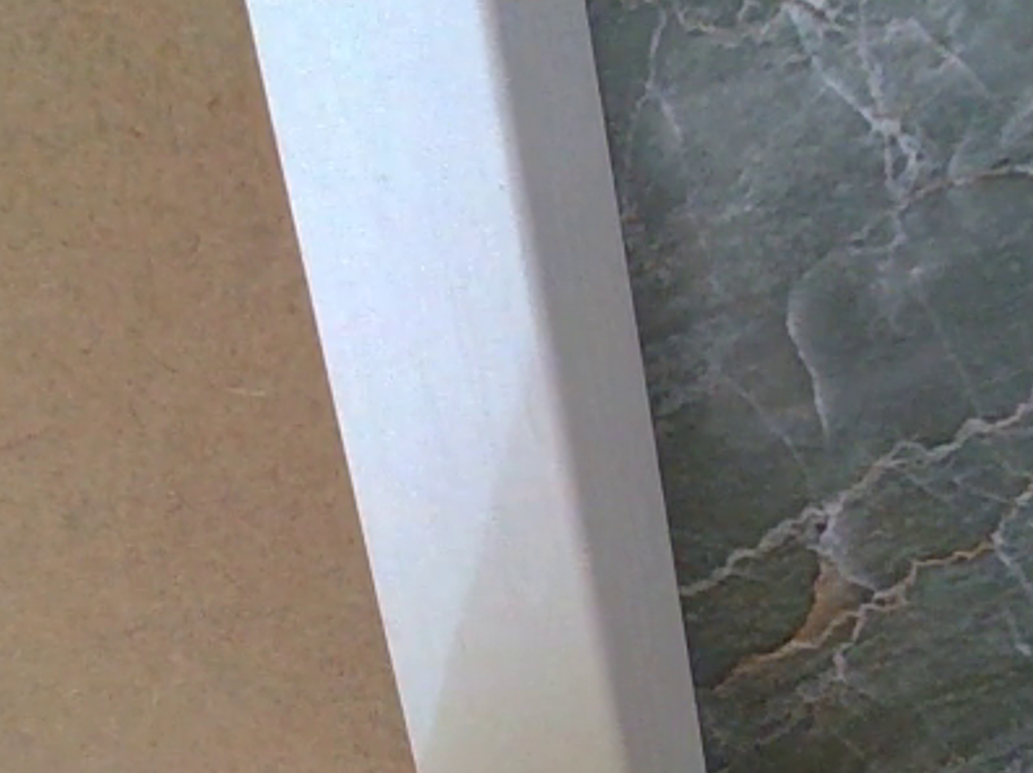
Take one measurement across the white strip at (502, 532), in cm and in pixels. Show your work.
True size ≈ 2.7 cm
Edges: (371, 554), (661, 506)
Apparent size = √((661 - 371)² + (554 - 506)²) = 294 px
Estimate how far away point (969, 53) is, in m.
0.082
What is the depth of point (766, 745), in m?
0.103
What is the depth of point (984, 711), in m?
0.095
